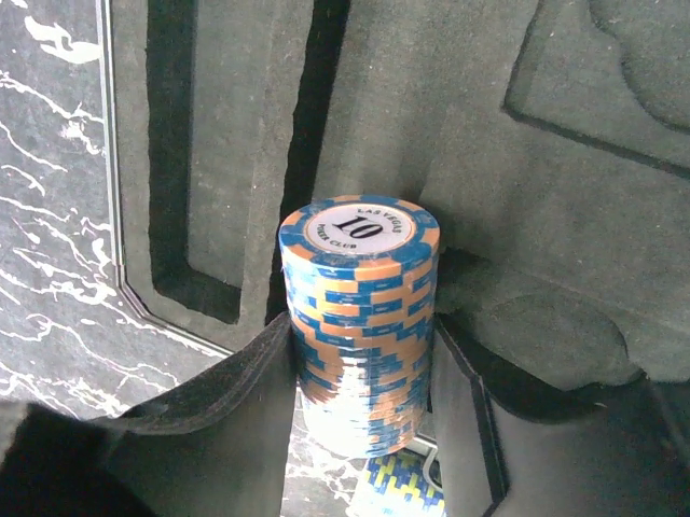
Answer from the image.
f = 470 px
Q1. The surface at (130, 270) to the surface at (164, 287), how far?
A1. Around 1.4 centimeters.

Q2. How far away does the surface at (317, 139) sit from the point where this was shot?
A2. I'd say 14.8 centimeters.

Q3. depth of the surface at (431, 293)
A3. 11.4 centimeters from the camera.

